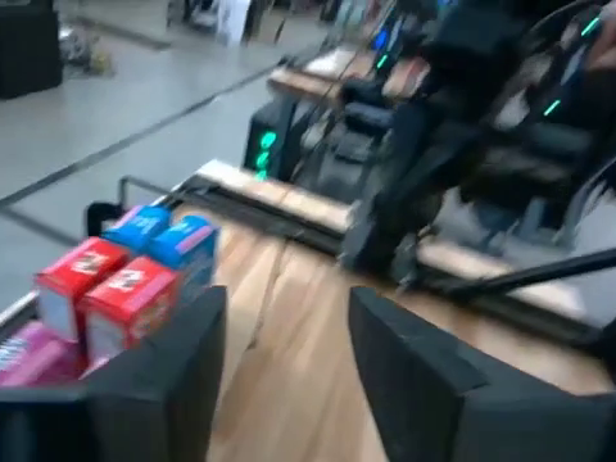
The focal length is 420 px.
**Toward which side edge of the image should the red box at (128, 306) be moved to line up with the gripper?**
Right

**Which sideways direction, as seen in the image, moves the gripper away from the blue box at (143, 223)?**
Right

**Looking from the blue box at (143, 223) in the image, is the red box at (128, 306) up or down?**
Down

